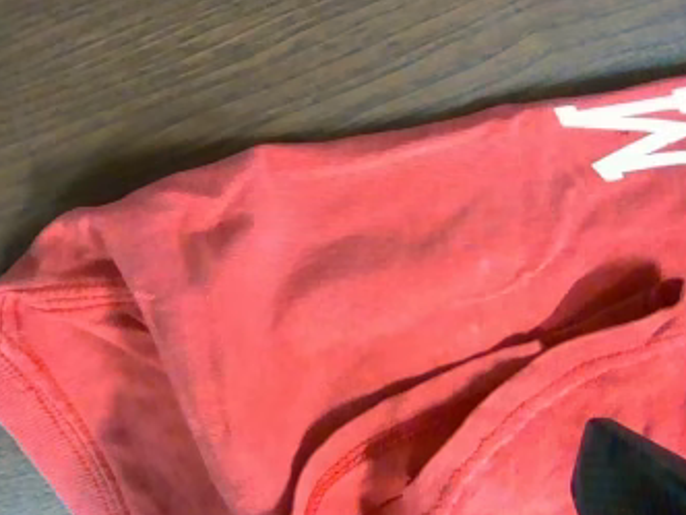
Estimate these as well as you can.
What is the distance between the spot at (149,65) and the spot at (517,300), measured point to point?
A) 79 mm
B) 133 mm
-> B
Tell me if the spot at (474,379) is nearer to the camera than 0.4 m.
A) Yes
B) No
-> A
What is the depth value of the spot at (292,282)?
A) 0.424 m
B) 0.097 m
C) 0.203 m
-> C
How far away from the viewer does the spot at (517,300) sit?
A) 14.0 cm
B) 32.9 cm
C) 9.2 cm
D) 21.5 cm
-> D
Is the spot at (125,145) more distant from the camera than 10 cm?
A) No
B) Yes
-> B
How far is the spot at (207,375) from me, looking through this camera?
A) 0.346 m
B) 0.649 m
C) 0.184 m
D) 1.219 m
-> C
